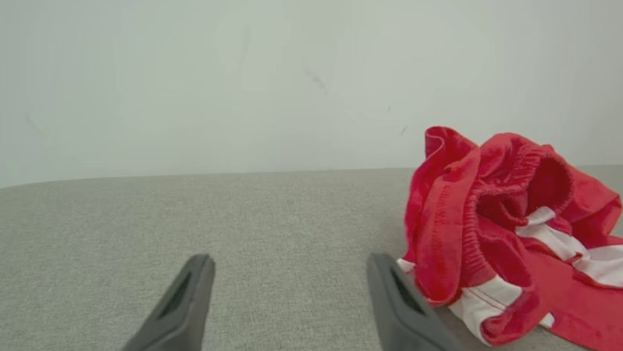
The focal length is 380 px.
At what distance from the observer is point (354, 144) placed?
66.7 centimetres

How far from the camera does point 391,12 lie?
0.60m

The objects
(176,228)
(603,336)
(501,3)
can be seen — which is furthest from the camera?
(501,3)

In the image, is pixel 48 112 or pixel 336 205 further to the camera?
pixel 48 112

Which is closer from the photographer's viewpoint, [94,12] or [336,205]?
[336,205]

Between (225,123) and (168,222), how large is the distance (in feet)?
0.99

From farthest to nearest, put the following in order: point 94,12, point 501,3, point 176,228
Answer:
point 501,3 → point 94,12 → point 176,228

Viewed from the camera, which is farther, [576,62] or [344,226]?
[576,62]

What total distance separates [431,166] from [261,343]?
0.502ft

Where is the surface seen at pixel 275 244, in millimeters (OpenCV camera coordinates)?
(-28, 55, 304)

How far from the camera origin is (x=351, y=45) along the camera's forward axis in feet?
1.98

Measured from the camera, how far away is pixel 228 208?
1.176 feet

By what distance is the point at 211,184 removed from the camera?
41.0 cm

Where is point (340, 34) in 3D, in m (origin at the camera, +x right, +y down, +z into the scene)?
(0.042, -0.207, 0.592)

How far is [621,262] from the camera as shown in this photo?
0.28 m

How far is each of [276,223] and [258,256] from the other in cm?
5.0

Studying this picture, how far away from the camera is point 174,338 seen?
7.2 cm

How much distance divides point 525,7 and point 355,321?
0.62 metres

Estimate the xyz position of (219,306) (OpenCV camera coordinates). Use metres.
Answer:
(-0.059, 0.084, 0.238)

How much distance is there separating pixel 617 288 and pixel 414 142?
43.7cm

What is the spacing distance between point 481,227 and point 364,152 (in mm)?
428

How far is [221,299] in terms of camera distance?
243 mm

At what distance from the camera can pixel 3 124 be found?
538mm
